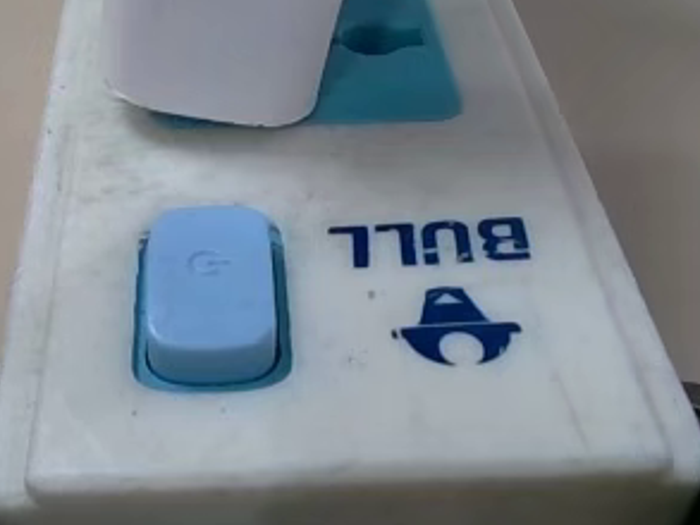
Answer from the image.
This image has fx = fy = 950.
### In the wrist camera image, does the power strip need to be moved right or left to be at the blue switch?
left

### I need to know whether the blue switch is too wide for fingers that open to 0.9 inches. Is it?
nope

